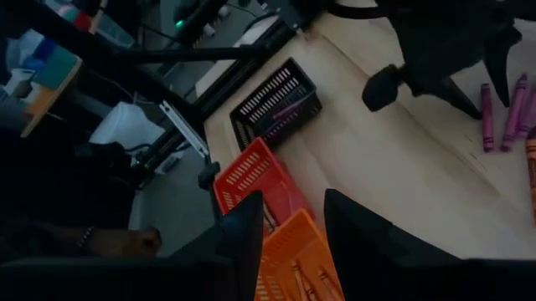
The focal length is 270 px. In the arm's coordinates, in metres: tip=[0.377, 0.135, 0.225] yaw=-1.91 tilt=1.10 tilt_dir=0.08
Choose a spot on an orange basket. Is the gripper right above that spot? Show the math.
Orange basket: pixel (296, 242)
Going straight down, the gripper lands at: (433, 276)
Offset right in the picture ≈ -0.139 m
Offset up in the picture ≈ 0.051 m
Picture right, in the arm's axes = (cos(yaw), sin(yaw)) = (cos(-1.91), sin(-1.91)) = (-0.333, -0.943)
Picture up, in the arm's axes = (-sin(yaw), cos(yaw)) = (0.943, -0.333)
Move = offset right × picture right + offset up × picture up = -0.139 × (-0.333, -0.943) + 0.051 × (0.943, -0.333) = (0.094, 0.114) m
Goal = tip + move = (0.377, 0.135) + (0.094, 0.114) = (0.471, 0.249) m
Length of the move = √(0.094² + 0.114²) = 0.148 m
Lined up (within 0.02 m)? 0.148 ≥ 0.02, so no
